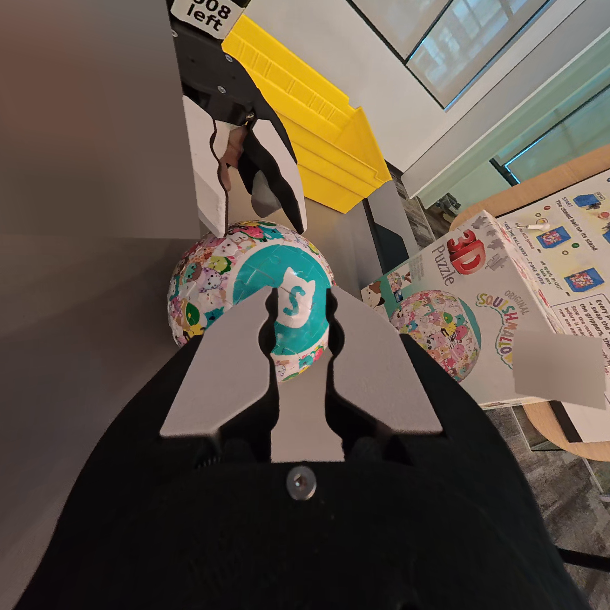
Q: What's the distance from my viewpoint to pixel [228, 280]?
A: Looks like 14.6 cm.
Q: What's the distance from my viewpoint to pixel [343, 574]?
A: Looks like 4.0 cm.
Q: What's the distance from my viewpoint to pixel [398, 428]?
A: Looks like 6.4 cm.
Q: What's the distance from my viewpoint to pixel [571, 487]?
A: Looks like 218.3 cm.
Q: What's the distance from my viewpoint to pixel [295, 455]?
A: Looks like 24.2 cm.
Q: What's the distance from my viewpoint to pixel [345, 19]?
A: Looks like 206.6 cm.
